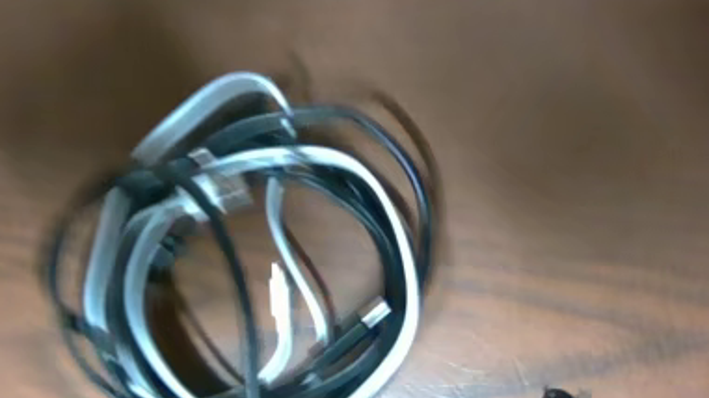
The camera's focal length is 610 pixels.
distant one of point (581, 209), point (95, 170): Point (95, 170)
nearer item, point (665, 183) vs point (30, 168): Point (665, 183)
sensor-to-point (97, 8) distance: 30.8 centimetres
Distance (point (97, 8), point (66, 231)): 11.3 centimetres
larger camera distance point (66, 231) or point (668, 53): Point (66, 231)
